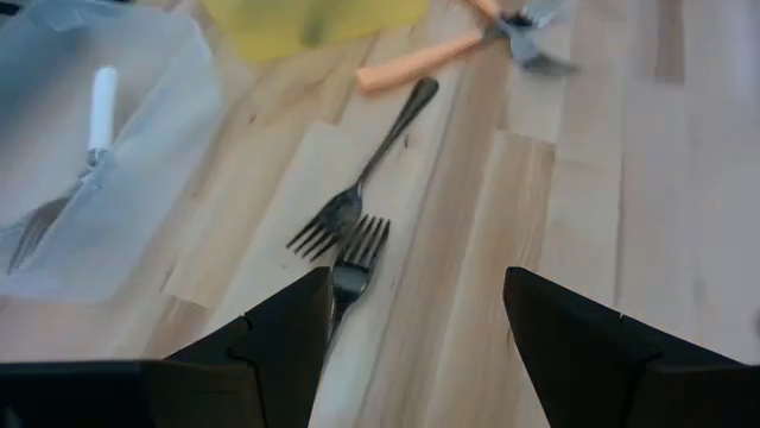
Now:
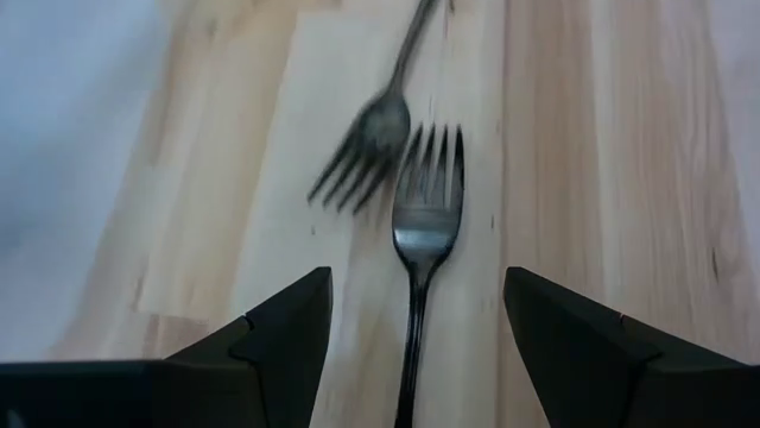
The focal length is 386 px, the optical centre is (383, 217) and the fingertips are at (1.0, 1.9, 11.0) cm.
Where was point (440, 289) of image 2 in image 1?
[349, 318]
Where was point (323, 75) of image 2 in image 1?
[316, 167]
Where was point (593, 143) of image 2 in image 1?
[463, 248]
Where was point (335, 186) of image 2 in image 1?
[305, 241]
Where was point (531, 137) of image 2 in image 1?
[429, 237]
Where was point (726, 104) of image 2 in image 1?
[544, 240]
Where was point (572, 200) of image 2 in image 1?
[442, 280]
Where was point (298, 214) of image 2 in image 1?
[277, 254]
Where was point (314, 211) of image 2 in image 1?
[288, 254]
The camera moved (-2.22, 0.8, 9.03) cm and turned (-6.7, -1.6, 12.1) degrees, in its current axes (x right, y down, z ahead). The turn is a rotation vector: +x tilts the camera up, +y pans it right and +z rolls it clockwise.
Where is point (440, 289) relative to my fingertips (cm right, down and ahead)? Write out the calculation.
In image 1: (349, 318)
Lens distortion: small
With the camera's turn undone = (349, 318) rotated by (6.7, 1.6, -12.1) degrees = (377, 275)
Disparity in x = 377 - 440 = -63 px
Pixels from centre = 377 - 383 = -6 px
Depth = (focal length * move right - pixels from centre * move ahead) / disparity = (386 * (-2.22) - (-6) * 9.03) / (-63) = (-856.92 - (-54.18)) / (-63) = -802.74 / (-63) = 12.7 cm
Right of the camera = (x - centre x) * depth / focal length = (440 - 383) * 12.7 / 386 = 1.9 cm
Down from the camera = (y - centre y) * depth / focal length = (289 - 217) * 12.7 / 386 = 2.4 cm
Offset = (right, down, depth) - fingertips = (1.9, 2.4, 12.7) - (1.0, 1.9, 11.0) = (0.9, 0.5, 1.7) cm
Would closing now pinch that exact spot? maybe
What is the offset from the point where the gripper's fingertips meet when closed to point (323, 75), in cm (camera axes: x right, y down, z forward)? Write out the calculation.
In image 1: (316, 167)
Lens distortion: small
With the camera's turn undone = (316, 167) rotated by (6.7, 1.6, -12.1) degrees = (312, 135)
Disparity in y = 135 - 75 = 60 px
Pixels from centre = 135 - 217 = -82 px
Depth = (focal length * move down - pixels from centre * move ahead) / disparity = (386 * 0.8 - (-82) * 9.03) / 60 = (308.8 - (-740.46)) / 60 = 1049.26 / 60 = 17.5 cm
Right of the camera = (x - centre x) * depth / focal length = (323 - 383) * 17.5 / 386 = -2.7 cm
Down from the camera = (y - centre y) * depth / focal length = (75 - 217) * 17.5 / 386 = -6.4 cm
Offset = (right, down, depth) - fingertips = (-2.7, -6.4, 17.5) - (1.0, 1.9, 11.0) = (-3.7, -8.3, 6.5) cm
Would closing now pinch that exact spot? no
